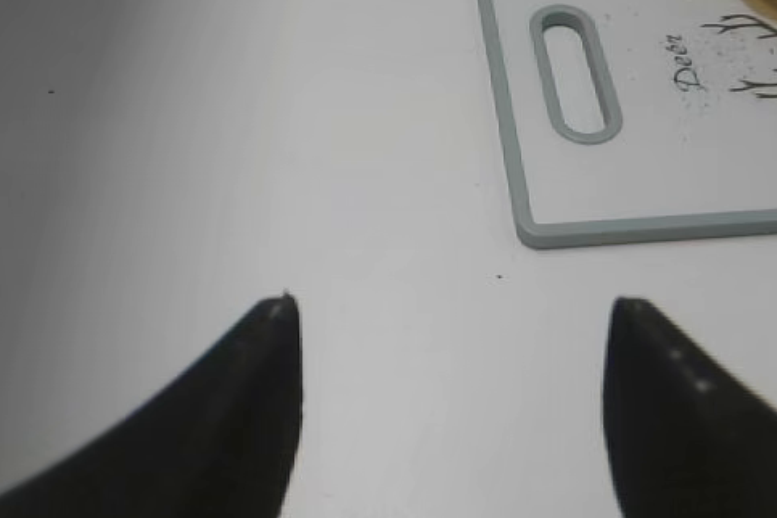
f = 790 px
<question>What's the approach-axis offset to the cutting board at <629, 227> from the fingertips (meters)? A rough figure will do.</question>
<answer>~0.25 m</answer>
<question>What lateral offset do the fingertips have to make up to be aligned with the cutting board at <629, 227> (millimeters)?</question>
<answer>right 91 mm</answer>
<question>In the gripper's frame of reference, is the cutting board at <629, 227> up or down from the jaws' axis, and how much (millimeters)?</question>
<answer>down 102 mm</answer>
